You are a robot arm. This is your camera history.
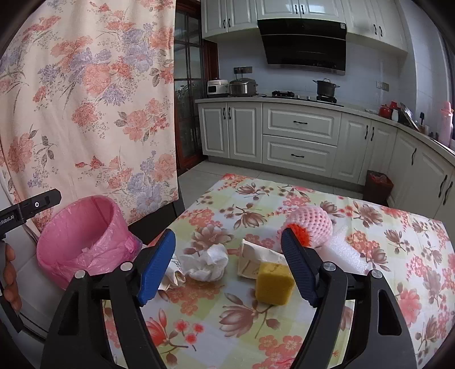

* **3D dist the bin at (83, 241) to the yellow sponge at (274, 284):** 49.2 cm.
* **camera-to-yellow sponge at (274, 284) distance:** 18.8 cm.
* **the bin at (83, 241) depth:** 34.7 cm.
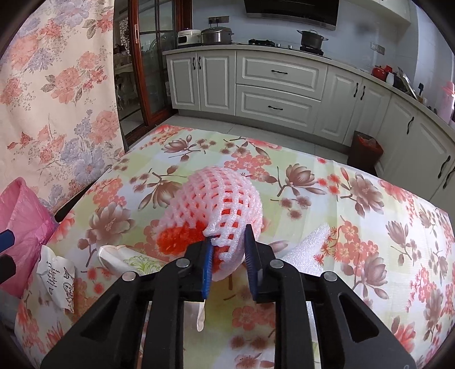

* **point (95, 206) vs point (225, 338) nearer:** Point (225, 338).
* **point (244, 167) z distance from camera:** 26.4 cm.
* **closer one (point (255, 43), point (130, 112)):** Point (255, 43).
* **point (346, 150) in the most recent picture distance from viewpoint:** 131.5 cm.
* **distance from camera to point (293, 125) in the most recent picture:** 140.2 cm.
